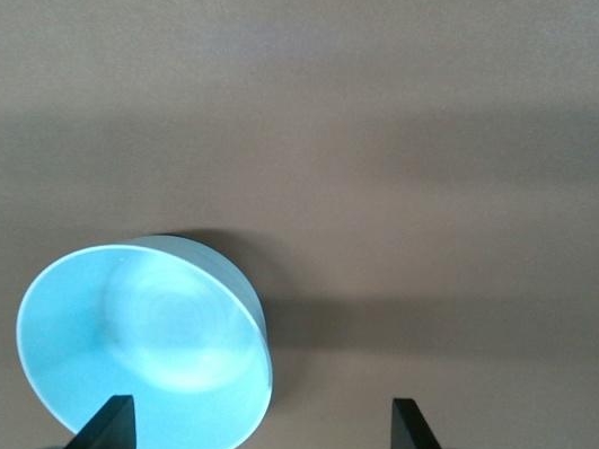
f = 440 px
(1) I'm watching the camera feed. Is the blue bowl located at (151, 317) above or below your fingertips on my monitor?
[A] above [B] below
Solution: A
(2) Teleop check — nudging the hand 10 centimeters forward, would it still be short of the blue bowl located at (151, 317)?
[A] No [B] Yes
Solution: A
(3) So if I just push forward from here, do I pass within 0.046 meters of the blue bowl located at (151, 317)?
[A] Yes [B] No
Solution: B
